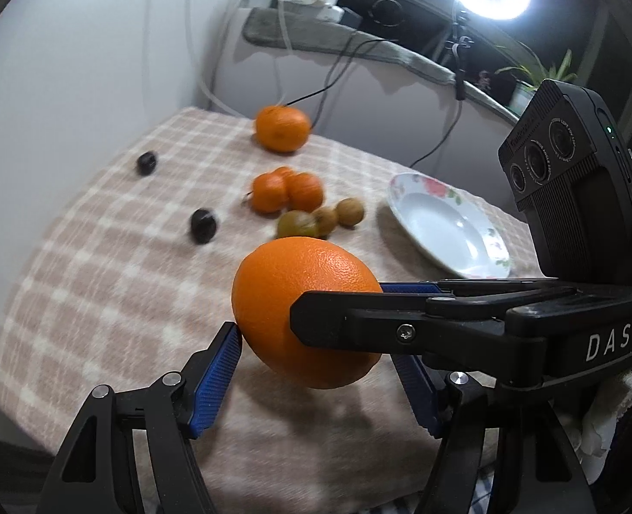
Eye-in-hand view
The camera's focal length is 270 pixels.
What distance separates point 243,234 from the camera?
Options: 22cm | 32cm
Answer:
22cm
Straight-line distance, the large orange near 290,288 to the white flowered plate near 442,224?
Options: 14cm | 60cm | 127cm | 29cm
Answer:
29cm
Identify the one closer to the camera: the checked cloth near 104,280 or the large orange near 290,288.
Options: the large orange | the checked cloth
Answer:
the large orange
